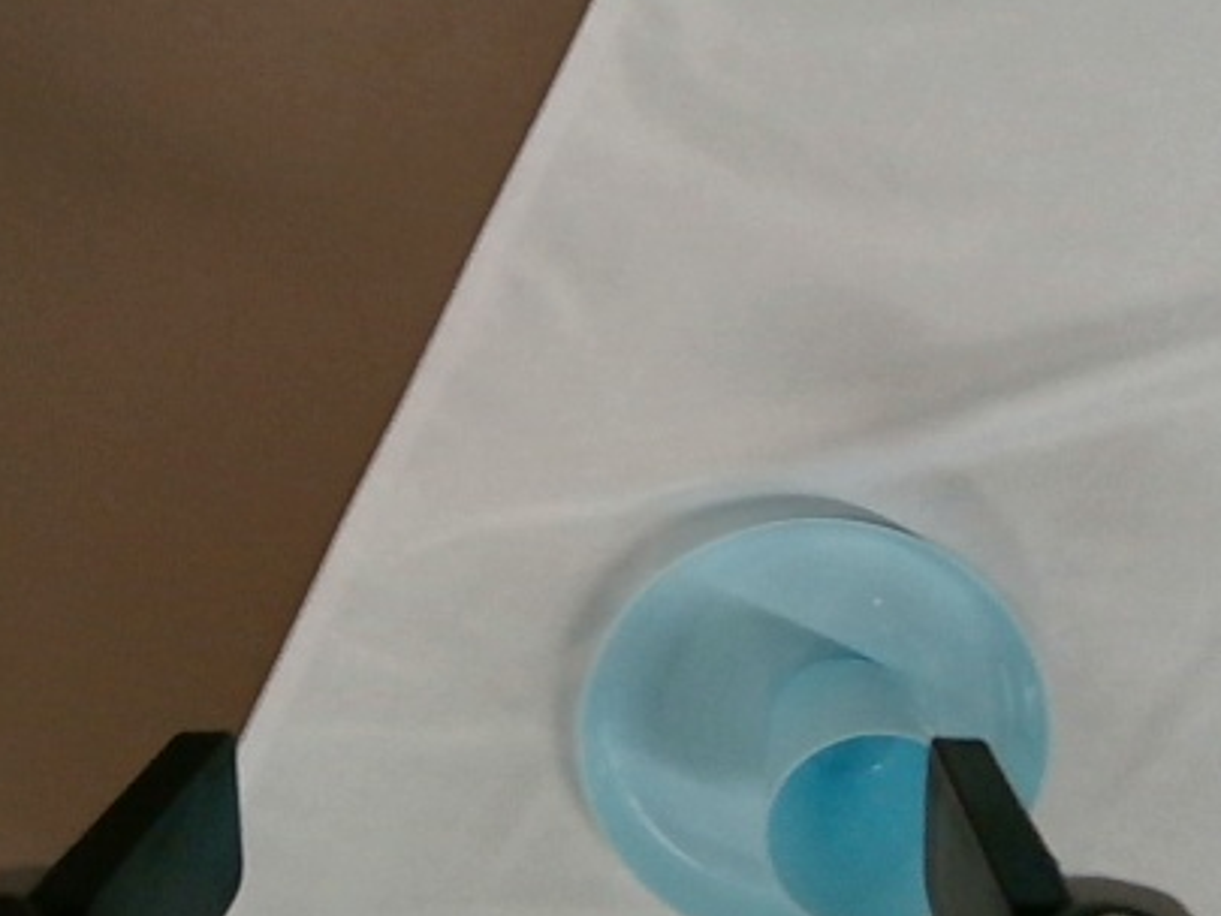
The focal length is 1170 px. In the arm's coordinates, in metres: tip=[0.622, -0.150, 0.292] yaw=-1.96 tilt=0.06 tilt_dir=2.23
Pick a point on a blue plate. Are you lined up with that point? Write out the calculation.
Blue plate: at (688, 727)
Where the gripper would land: (651, 417)
Gap right in the image ≈ 0.012 m
Gap up in the image ≈ -0.128 m
Image right, in the arm's axes = (cos(yaw), sin(yaw)) = (cos(-1.96), sin(-1.96)) = (-0.379, -0.925)
Image up, in the arm's axes = (-sin(yaw), cos(yaw)) = (0.925, -0.379)
Move = gap right * image right + gap up * image up = 0.012 * (-0.379, -0.925) + (-0.128) * (0.925, -0.379) = (-0.123, 0.037) m
Target = tip + move = (0.622, -0.150) + (-0.123, 0.037) = (0.499, -0.113) m
Length of the move = sqrt((-0.123)^2 + 0.037^2) = 0.128 m
Lined up (within 0.02 m)? 0.128 >= 0.02, so no
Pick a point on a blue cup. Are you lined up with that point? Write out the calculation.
Blue cup: at (863, 827)
Where the gripper would land: (651, 417)
Gap right in the image ≈ 0.077 m
Gap up in the image ≈ -0.149 m
Image right, in the arm's axes = (cos(yaw), sin(yaw)) = (cos(-1.96), sin(-1.96)) = (-0.379, -0.925)
Image up, in the arm's axes = (-sin(yaw), cos(yaw)) = (0.925, -0.379)
Move = gap right * image right + gap up * image up = 0.077 * (-0.379, -0.925) + (-0.149) * (0.925, -0.379) = (-0.167, -0.015) m
Target = tip + move = (0.622, -0.150) + (-0.167, -0.015) = (0.455, -0.165) m
Length of the move = sqrt((-0.167)^2 + (-0.015)^2) = 0.168 m
Lined up (within 0.02 m)? 0.168 >= 0.02, so no
